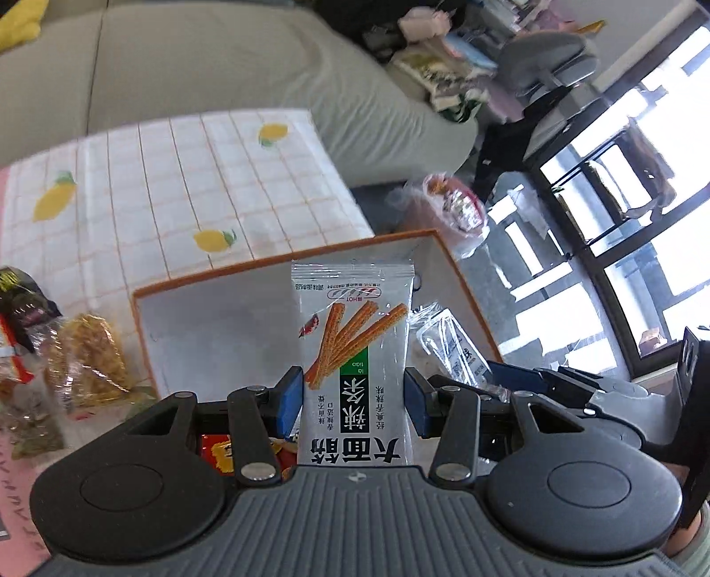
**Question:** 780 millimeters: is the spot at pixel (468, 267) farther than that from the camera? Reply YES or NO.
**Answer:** YES

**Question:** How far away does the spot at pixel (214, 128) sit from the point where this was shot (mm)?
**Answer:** 403 millimeters

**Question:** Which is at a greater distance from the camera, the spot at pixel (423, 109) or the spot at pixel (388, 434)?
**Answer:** the spot at pixel (423, 109)

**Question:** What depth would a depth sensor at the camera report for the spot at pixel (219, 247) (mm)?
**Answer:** 339 millimeters

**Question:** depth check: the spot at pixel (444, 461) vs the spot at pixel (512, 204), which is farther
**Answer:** the spot at pixel (512, 204)

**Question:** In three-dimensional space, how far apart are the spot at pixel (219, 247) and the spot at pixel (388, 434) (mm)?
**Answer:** 285 millimeters

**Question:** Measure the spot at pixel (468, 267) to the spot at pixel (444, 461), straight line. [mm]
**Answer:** 1378 millimeters

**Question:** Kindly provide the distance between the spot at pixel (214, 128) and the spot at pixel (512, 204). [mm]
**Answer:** 1572 millimeters

